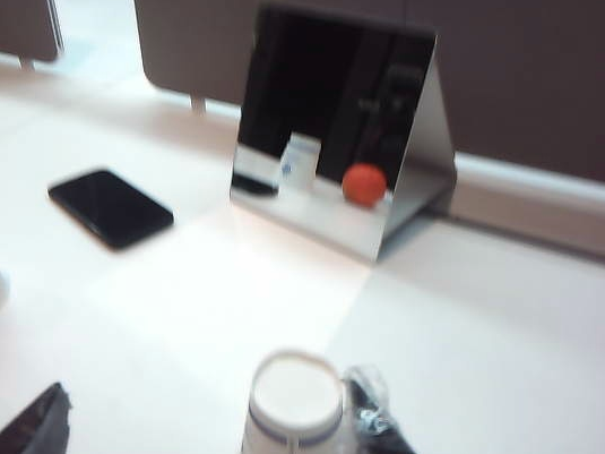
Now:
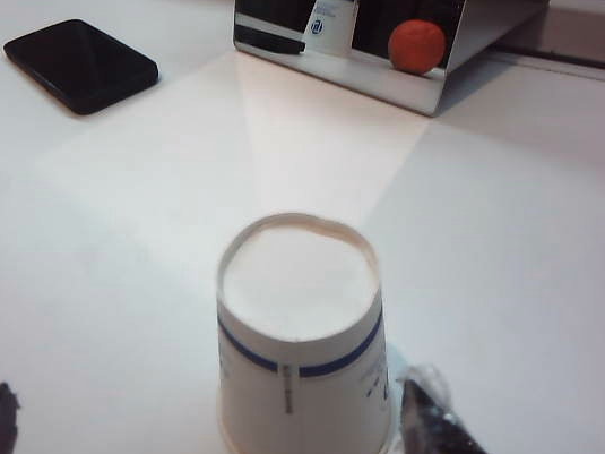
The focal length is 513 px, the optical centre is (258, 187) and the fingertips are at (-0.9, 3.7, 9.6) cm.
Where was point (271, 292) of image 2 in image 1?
[282, 397]
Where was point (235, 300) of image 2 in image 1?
[262, 401]
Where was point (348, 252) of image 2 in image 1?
[324, 376]
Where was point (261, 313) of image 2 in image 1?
[277, 409]
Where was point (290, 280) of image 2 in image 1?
[292, 390]
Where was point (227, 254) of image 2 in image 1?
[256, 373]
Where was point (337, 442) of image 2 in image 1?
out of view
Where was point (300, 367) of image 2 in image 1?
[299, 439]
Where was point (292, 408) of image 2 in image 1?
out of view
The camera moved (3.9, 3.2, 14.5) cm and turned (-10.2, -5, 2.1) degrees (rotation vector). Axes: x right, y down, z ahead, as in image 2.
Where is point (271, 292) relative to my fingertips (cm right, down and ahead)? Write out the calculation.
Same point in image 1: (282, 397)
Lens distortion: small
Corrected for the turn = (282, 397) rotated by (10.2, 5, -2.1) degrees = (330, 296)
Parallax in x = 330 − 271 = 59 px
Pixels from centre = 330 − 258 = 72 px
Depth = (focal length × move right − pixels from centre × move ahead) ÷ parallax = (513 × 3.9 − 72 × 14.5) ÷ 59 = (2000.7 − 1044) ÷ 59 = 956.7 ÷ 59 = 16.2 cm
Right of the camera = (x − centre x) × depth ÷ focal length = (271 − 258) × 16.2 ÷ 513 = 0.4 cm
Down from the camera = (y − centre y) × depth ÷ focal length = (292 − 187) × 16.2 ÷ 513 = 3.3 cm
Offset = (right, down, depth) − fingertips = (0.4, 3.3, 16.2) − (-0.9, 3.7, 9.6) = (1.3, -0.4, 6.6) cm
Would closing now pinch that exact spot? no
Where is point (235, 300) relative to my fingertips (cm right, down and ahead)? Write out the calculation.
Same point in image 1: (262, 401)
Lens distortion: small
Corrected for the turn = (262, 401) rotated by (10.2, 5, -2.1) degrees = (311, 300)
Parallax in x = 311 − 235 = 76 px
Pixels from centre = 311 − 258 = 53 px
Depth = (focal length × move right − pixels from centre × move ahead) ÷ parallax = (513 × 3.9 − 53 × 14.5) ÷ 76 = (2000.7 − 768.5) ÷ 76 = 1232.2 ÷ 76 = 16.2 cm
Right of the camera = (x − centre x) × depth ÷ focal length = (235 − 258) × 16.2 ÷ 513 = -0.7 cm
Down from the camera = (y − centre y) × depth ÷ focal length = (300 − 187) × 16.2 ÷ 513 = 3.6 cm
Offset = (right, down, depth) − fingertips = (-0.7, 3.6, 16.2) − (-0.9, 3.7, 9.6) = (0.2, -0.1, 6.6) cm
Would closing now pinch that exact spot? no
